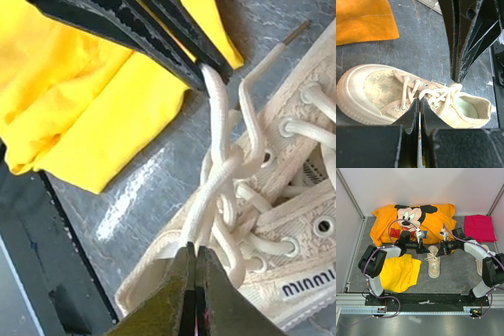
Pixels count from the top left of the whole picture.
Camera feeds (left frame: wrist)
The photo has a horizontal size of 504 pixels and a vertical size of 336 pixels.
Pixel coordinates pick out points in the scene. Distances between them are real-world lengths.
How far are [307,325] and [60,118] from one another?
233mm

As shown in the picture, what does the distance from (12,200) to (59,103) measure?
180 mm

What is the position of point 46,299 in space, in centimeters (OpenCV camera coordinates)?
(-12.0, 13.1, 45.7)

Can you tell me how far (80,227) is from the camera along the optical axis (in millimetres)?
408

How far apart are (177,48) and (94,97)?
0.207 metres

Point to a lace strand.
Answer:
(212, 88)

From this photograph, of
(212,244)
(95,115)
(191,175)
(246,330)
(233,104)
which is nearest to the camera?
(246,330)

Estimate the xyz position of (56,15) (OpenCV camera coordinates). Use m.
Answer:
(-0.040, -0.054, 0.171)

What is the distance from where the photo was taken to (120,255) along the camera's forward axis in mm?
369

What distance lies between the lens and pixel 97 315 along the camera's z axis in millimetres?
399

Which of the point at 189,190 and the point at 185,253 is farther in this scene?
the point at 189,190

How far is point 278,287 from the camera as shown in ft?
0.593

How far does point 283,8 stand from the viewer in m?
0.244

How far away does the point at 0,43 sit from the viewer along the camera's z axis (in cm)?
45.0

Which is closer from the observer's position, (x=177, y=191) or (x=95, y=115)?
(x=177, y=191)

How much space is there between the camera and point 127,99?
317mm

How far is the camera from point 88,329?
1.347ft

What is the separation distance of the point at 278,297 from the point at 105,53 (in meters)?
0.216
